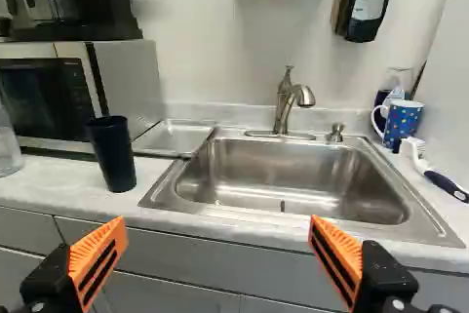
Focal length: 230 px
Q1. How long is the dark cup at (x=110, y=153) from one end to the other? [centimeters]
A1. Roughly 18.1 centimeters

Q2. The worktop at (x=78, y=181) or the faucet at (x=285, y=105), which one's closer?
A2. The worktop

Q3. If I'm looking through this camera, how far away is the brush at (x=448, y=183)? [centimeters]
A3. Roughly 53.0 centimeters

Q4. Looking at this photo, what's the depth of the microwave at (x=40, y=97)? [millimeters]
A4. Roughly 630 millimeters

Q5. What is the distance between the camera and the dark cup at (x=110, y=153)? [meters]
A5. Roughly 0.508 meters

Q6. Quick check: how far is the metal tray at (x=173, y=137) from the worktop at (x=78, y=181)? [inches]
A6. Roughly 14.3 inches

